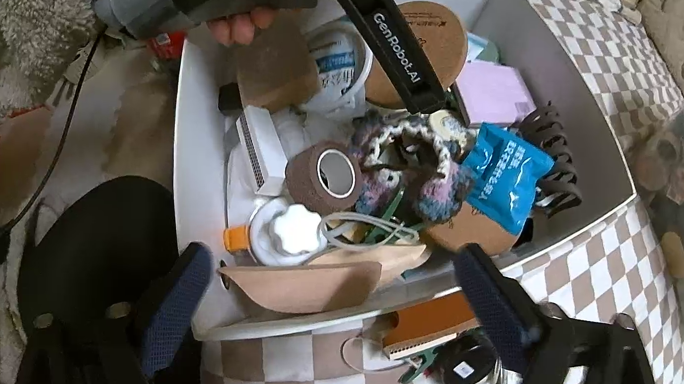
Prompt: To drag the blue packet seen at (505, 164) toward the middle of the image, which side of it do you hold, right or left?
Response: left

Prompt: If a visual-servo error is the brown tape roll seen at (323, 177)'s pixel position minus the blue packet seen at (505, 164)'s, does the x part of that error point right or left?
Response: left

